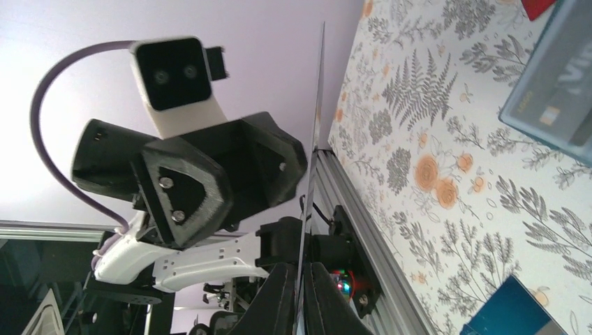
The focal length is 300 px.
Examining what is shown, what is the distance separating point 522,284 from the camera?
0.728 feet

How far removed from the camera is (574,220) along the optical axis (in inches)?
7.61

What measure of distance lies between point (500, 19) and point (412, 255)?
255 mm

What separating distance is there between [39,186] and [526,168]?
887 millimetres

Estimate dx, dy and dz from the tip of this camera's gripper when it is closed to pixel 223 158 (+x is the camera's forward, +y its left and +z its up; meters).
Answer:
(0.112, 0.053, 0.042)

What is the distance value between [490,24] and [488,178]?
14.2cm

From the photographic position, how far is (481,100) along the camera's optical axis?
0.902ft

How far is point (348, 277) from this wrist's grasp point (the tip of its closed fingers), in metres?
0.41

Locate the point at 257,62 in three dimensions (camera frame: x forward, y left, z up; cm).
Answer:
(61.4, 8.1, 22.1)

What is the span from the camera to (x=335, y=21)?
1.943ft

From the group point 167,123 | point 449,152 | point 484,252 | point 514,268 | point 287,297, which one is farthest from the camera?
point 449,152

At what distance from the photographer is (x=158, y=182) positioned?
18.5cm

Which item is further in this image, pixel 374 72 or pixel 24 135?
pixel 24 135

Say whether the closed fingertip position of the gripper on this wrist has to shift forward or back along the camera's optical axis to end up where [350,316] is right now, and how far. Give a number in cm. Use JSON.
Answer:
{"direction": "back", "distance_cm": 3.6}

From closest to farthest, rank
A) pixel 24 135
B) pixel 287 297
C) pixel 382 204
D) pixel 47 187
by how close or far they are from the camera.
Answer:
1. pixel 287 297
2. pixel 382 204
3. pixel 24 135
4. pixel 47 187

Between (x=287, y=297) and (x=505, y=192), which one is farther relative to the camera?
(x=505, y=192)

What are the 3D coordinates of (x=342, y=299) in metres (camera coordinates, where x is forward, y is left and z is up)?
(0.067, -0.010, -0.029)

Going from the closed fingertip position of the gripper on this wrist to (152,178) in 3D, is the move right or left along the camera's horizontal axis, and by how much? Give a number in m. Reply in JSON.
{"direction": "left", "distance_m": 0.094}

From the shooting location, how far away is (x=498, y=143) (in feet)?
0.83

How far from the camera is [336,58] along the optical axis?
2.067ft

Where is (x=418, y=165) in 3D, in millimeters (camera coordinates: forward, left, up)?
(358, -145, 5)

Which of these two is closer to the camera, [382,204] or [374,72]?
[382,204]

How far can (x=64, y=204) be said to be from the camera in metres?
0.71

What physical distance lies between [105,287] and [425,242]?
462mm

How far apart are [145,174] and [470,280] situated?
0.28 metres

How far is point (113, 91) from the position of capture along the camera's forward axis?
58.8cm

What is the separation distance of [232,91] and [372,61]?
29.7 cm
